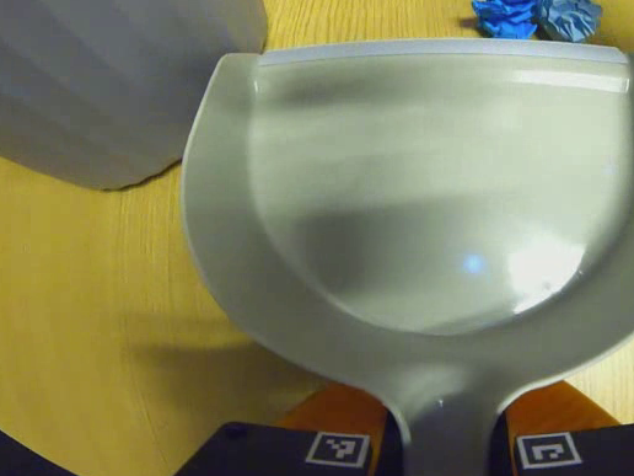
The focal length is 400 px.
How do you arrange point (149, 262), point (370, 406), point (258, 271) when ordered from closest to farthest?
point (370, 406) < point (258, 271) < point (149, 262)

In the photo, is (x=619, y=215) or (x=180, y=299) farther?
(x=180, y=299)

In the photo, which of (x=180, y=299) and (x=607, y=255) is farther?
(x=180, y=299)

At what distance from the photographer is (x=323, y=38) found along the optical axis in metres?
0.203

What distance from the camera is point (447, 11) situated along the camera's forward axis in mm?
188

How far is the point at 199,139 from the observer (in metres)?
0.145

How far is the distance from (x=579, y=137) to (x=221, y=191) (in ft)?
0.469

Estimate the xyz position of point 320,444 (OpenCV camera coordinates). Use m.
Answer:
(-0.004, 0.054, 0.081)

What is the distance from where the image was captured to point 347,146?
0.156 metres

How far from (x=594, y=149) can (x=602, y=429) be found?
0.390 feet

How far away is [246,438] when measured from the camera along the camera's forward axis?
0.278 feet

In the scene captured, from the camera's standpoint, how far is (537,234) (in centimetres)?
13.0

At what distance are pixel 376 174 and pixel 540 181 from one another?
0.209ft

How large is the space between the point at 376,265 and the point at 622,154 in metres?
0.111

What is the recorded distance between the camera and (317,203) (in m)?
0.158

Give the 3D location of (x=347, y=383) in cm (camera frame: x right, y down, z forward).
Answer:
(0.6, 4.8, 11.0)

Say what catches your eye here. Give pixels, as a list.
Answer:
- yellow wooden desktop (63, 341)

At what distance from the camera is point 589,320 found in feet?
0.340
